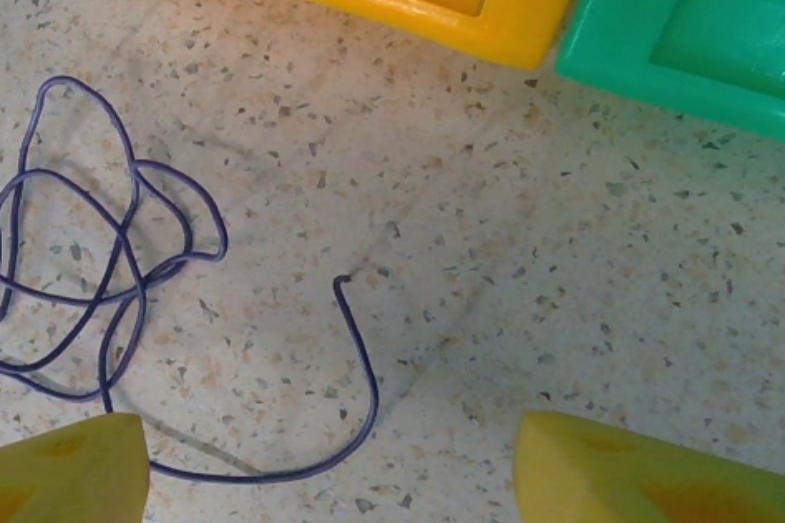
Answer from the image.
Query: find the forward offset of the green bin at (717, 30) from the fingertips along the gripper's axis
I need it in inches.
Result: 1.9 inches forward.
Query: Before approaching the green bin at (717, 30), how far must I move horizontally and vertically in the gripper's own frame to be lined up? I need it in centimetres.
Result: 6.9 centimetres right / 4.9 centimetres up.
